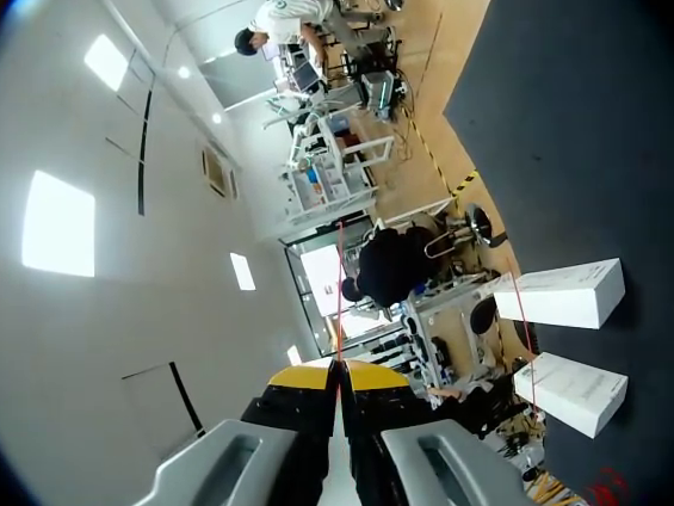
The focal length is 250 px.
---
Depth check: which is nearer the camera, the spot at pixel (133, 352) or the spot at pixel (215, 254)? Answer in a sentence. The spot at pixel (133, 352) is closer.
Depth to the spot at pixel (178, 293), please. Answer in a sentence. I'd say 1.96 m.
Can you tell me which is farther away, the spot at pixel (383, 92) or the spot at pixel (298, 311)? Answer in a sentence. The farther one is the spot at pixel (298, 311).
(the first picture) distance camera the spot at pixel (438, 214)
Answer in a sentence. It's 2.34 m away.
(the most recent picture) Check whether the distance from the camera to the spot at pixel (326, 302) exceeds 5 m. Nope.
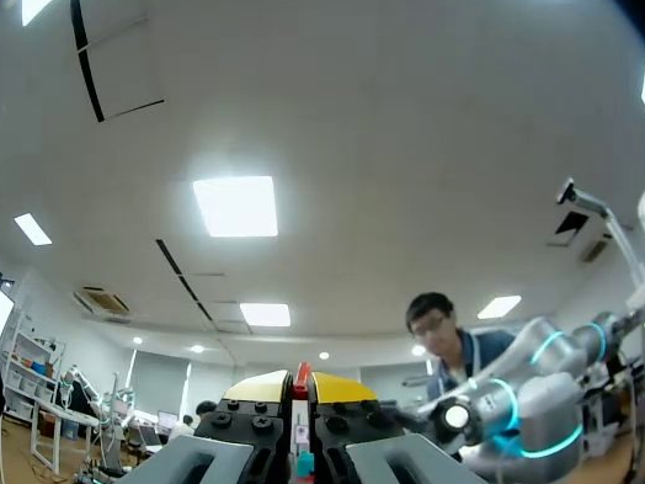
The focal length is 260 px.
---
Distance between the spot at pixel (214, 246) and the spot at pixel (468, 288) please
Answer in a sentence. That's roughly 3.05 m.
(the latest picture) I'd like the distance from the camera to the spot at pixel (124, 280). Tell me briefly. 2.56 m or so.
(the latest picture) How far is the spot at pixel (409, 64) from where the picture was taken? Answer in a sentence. The depth is 1.15 m.
